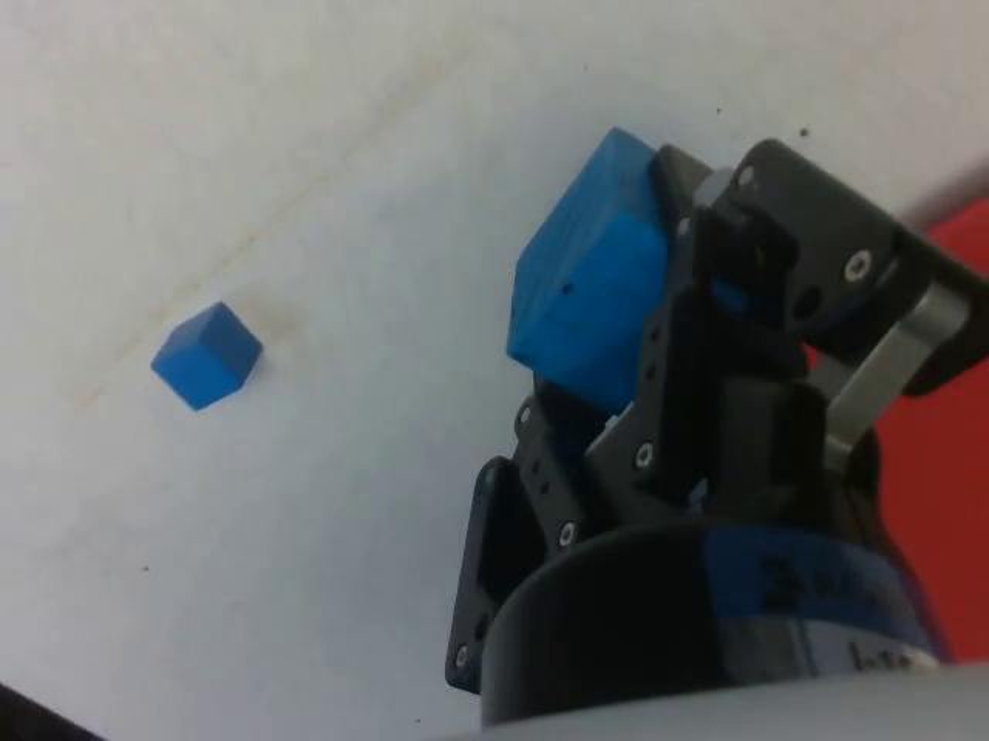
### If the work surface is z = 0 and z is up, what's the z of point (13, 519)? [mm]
It's 0 mm up.

